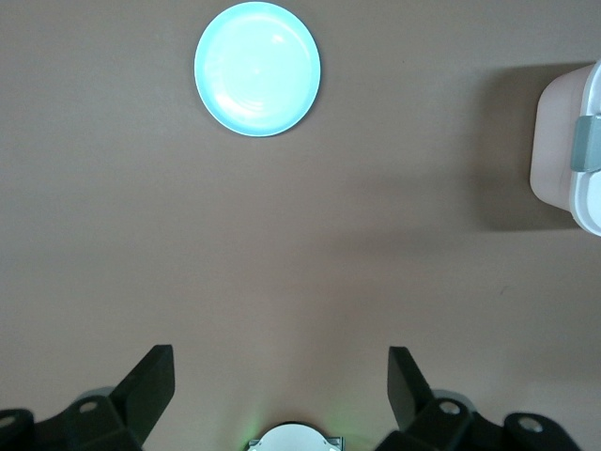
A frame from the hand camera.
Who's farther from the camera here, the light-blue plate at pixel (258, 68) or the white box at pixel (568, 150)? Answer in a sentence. Checking the light-blue plate at pixel (258, 68) against the white box at pixel (568, 150), the farther from the camera turns out to be the light-blue plate.
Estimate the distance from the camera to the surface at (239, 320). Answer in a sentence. In this image, the depth of the surface at (239, 320) is roughly 65.1 centimeters.
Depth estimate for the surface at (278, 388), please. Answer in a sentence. The distance from the camera to the surface at (278, 388) is 68.6 centimeters.
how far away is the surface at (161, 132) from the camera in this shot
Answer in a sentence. Seen from the camera, the surface at (161, 132) lies at a depth of 57.3 centimeters.
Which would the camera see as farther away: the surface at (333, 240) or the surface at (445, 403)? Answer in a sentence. Of the two, the surface at (333, 240) and the surface at (445, 403), the farther is the surface at (333, 240).
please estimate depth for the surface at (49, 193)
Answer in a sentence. The surface at (49, 193) is at a depth of 59.7 centimeters.
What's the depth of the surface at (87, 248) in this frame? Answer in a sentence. Measured from the camera, the surface at (87, 248) is 62.0 centimeters away.
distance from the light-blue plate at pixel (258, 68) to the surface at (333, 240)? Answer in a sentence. The distance from the light-blue plate at pixel (258, 68) to the surface at (333, 240) is 29.5 centimeters.
